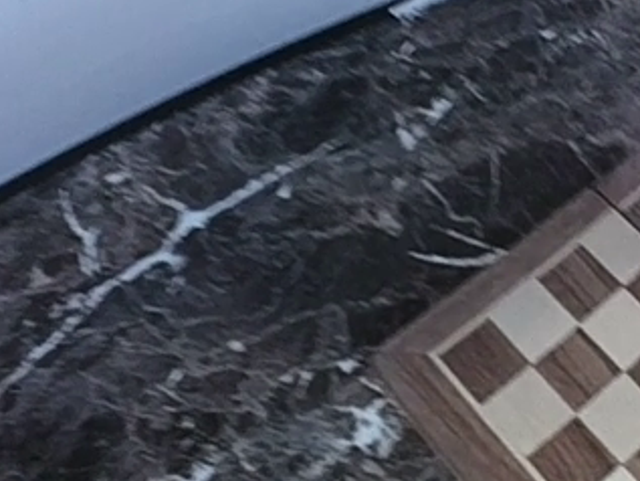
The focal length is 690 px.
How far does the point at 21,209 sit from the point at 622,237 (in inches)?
14.60

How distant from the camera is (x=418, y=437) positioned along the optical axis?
31.9cm

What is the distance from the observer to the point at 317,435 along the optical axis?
33.0cm

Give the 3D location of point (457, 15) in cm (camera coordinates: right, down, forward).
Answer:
(9.1, -15.2, 44.5)

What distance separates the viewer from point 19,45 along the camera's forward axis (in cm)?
39.4

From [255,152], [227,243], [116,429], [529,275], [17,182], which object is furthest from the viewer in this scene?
[17,182]

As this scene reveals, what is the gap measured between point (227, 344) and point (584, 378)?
0.18m

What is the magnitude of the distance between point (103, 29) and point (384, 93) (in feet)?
0.60

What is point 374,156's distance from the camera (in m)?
0.40

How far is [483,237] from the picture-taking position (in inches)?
14.29

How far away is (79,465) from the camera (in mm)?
346

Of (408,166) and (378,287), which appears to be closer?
(378,287)

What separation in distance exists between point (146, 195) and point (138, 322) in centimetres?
8.4

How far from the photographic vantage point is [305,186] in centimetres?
40.1

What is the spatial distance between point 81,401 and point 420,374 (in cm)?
18.8

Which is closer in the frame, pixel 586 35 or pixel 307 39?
pixel 586 35

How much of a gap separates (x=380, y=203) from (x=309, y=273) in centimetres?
5.6

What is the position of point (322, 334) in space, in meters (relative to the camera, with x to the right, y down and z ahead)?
(0.001, 0.048, 0.355)

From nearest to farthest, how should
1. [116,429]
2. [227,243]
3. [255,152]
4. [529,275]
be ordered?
[529,275]
[116,429]
[227,243]
[255,152]

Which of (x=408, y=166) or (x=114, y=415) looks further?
(x=408, y=166)

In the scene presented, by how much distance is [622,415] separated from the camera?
0.28 m

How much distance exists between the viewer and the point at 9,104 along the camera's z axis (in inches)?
16.72

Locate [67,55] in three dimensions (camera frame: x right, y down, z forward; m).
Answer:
(-0.164, -0.115, 0.416)
